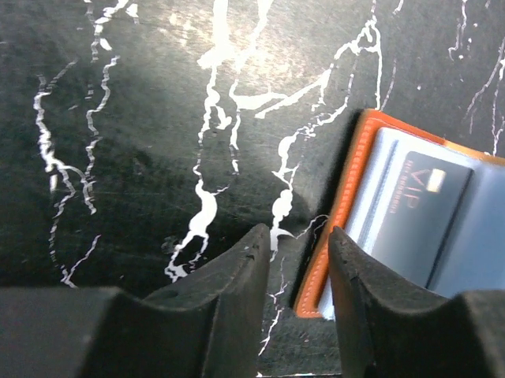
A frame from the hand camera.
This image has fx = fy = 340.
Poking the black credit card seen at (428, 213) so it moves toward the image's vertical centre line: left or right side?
Right

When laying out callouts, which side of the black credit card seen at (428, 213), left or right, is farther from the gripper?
Right

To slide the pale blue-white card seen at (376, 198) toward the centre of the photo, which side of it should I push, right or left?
Right

